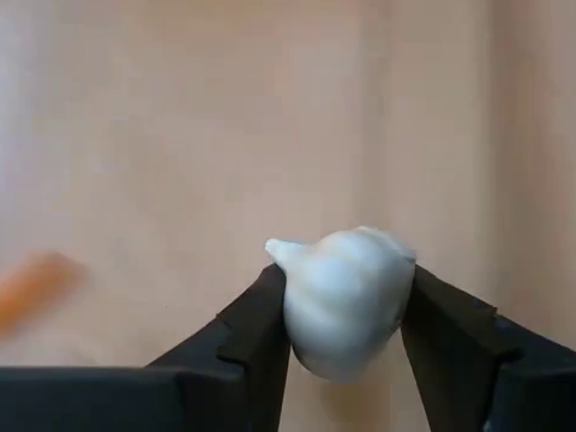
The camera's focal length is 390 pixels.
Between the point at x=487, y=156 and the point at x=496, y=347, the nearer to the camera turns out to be the point at x=496, y=347.
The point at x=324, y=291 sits 8.5 cm from the camera.
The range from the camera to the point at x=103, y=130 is 19.0 cm.
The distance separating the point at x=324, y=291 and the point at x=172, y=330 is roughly 9.7 cm.
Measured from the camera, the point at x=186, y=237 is 16.8 cm away.
